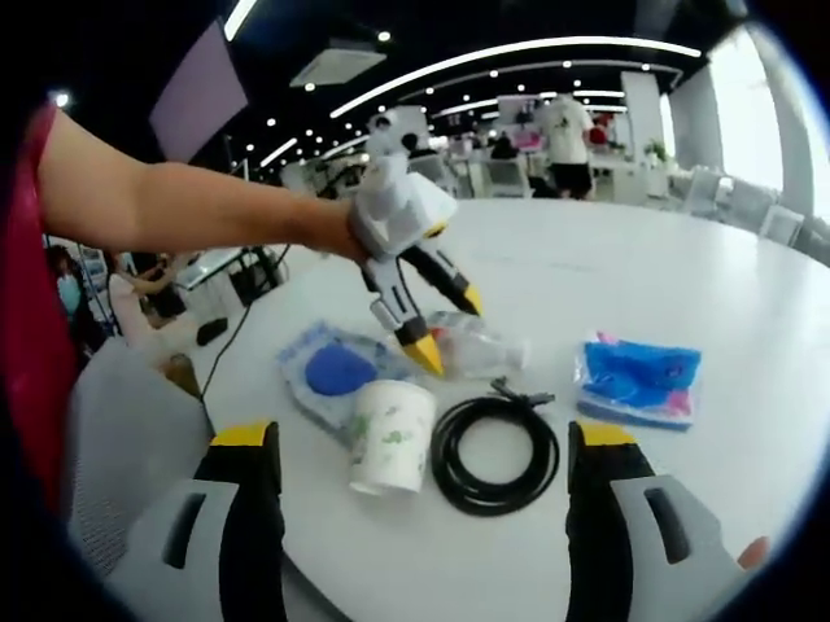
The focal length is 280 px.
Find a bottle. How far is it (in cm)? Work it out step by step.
Location: (474, 350)
Endpoints: (477, 316), (477, 377)
Size in the image = 377 - 316 = 61 px
Physical size ≈ 6.5 cm
Distance from the camera = focal length · physical size / size in the image = 280 · 6.5 / 61 = 29.8 cm
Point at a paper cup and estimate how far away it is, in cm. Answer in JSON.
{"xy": [393, 408], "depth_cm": 19.4}
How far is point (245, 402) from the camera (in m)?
0.31
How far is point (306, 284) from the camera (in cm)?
65.9
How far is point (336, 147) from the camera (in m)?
4.81
